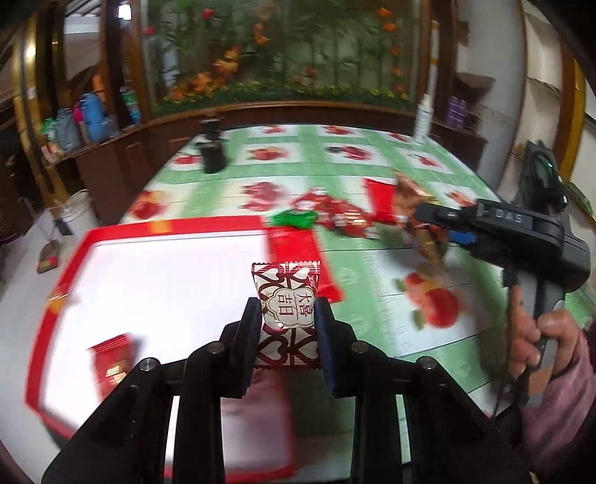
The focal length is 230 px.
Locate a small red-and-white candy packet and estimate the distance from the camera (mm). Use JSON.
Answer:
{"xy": [286, 298], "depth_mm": 119}

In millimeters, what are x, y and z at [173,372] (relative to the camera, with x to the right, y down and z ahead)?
(-41, 47, 67)

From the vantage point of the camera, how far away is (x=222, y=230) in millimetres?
276

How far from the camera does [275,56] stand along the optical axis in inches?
39.25

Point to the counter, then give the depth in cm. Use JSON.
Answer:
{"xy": [373, 261], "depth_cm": 25.4}

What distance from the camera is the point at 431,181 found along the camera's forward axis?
412mm

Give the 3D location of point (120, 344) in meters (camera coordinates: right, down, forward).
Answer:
(-0.138, 0.083, 0.141)

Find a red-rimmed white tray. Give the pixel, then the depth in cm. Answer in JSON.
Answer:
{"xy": [164, 227], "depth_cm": 26.3}

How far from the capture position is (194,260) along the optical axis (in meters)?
0.247

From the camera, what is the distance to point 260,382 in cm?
13.9

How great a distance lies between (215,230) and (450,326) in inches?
11.57

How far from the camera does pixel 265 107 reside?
1.137 m

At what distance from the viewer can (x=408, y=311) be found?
0.203 m

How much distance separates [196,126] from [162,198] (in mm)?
1070

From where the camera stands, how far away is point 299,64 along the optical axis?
1.047 m

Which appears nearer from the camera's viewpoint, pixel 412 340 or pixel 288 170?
pixel 412 340

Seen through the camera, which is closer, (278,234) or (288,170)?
(278,234)

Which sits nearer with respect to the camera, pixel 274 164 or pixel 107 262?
pixel 107 262

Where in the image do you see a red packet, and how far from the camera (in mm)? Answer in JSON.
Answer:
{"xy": [111, 360], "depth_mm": 128}

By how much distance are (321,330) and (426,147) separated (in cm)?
74.5

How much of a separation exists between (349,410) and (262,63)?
4.852 feet
